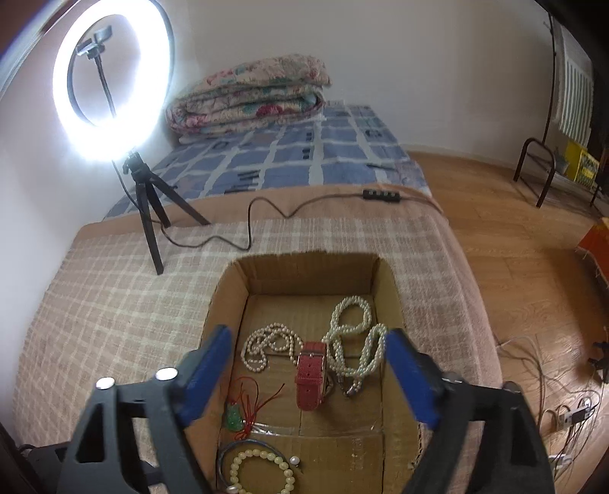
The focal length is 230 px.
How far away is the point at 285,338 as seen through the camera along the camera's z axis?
0.238m

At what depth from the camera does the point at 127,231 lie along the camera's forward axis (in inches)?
17.36

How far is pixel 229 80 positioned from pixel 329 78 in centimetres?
40.1

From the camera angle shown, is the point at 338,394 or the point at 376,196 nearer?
the point at 338,394

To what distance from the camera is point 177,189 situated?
1.846 ft

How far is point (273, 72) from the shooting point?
670 millimetres

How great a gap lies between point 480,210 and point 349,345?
1.078 metres

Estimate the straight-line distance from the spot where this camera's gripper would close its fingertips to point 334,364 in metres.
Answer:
0.104

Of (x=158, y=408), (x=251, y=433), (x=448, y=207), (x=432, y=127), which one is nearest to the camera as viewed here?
(x=158, y=408)

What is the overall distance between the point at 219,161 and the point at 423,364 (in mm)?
769

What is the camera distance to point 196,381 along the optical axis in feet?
0.228

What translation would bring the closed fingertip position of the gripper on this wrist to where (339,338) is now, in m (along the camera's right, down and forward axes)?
(0.033, 0.039, 0.100)

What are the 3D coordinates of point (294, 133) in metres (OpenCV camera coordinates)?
(-0.045, -0.488, 0.775)

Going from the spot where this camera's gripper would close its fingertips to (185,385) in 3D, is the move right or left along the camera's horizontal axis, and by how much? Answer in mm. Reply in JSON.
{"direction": "left", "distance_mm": 42}

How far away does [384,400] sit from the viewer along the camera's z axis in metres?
0.184

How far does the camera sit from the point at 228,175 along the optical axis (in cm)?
58.5

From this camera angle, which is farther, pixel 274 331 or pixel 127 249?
pixel 127 249

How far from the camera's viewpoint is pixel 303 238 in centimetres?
35.2

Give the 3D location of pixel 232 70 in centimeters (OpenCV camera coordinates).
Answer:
(-30.5, -80.7, 68.7)

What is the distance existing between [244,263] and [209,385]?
187 mm

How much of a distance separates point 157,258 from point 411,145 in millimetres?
1560

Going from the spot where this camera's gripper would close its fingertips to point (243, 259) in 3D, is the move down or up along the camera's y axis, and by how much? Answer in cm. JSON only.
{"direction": "up", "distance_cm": 4.2}

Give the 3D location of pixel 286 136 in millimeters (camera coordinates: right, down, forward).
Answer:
(-73, -459, 755)

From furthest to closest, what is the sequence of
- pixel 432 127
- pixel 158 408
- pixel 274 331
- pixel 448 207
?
1. pixel 432 127
2. pixel 448 207
3. pixel 274 331
4. pixel 158 408

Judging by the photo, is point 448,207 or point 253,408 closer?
point 253,408

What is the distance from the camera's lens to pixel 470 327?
21.0 cm

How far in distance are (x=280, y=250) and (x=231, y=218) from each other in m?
0.139
